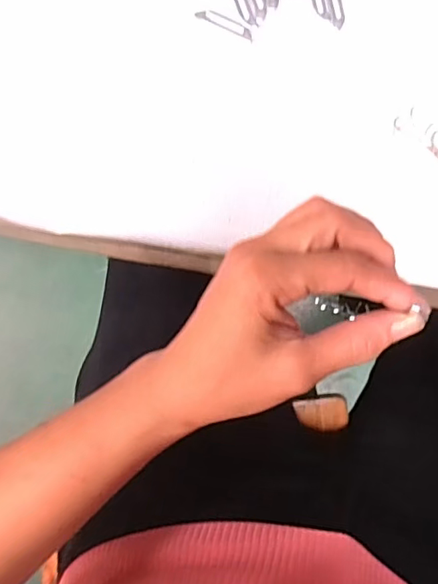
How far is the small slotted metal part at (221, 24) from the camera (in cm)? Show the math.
Edge pixels: (195, 13), (252, 38)
Real span ≈ 4.1 cm
Span in the image = √((252 − 195)² + (38 − 13)²) = 62 px
Focal length ≈ 540 px
Depth = focal length × real span ÷ span in the image = 540 × 4.1 ÷ 62 = 35.7 cm
